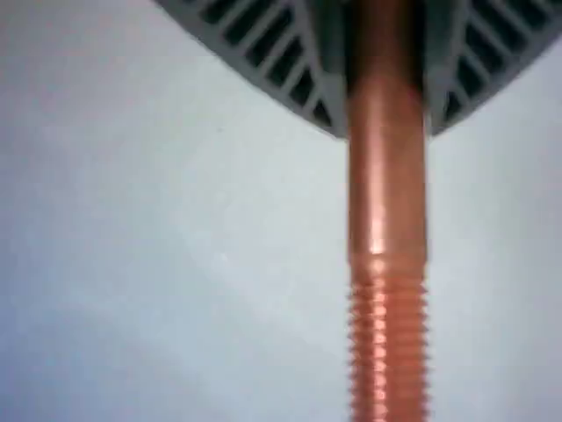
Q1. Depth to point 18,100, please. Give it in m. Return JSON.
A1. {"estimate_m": 0.151}

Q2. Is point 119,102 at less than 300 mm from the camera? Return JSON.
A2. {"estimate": true}

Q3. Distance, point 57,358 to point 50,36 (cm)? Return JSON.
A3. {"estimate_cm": 16.2}

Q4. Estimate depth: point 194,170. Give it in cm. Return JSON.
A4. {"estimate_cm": 16.6}

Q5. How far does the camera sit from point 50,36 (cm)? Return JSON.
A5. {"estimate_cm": 14.1}

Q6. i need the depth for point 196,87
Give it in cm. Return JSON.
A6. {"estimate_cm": 15.0}

